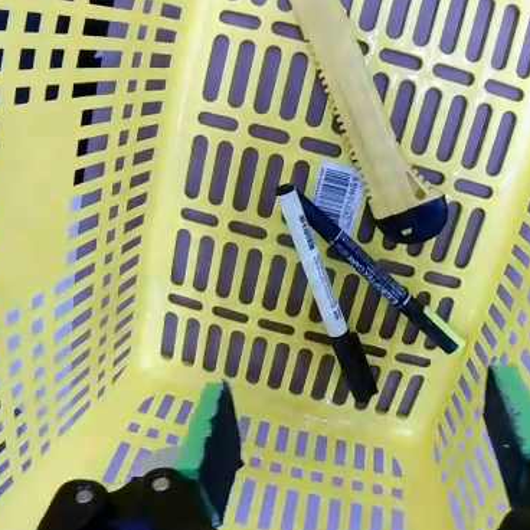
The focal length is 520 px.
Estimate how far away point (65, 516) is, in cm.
8.4
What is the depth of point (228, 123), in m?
0.261
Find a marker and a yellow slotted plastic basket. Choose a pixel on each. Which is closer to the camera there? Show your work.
Marker: at (428, 321), depth ~ 28.0 cm
Yellow slotted plastic basket: at (94, 95), depth ~ 18.5 cm
Depths: 18.5 < 28.0
Closer: yellow slotted plastic basket
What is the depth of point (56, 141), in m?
0.171
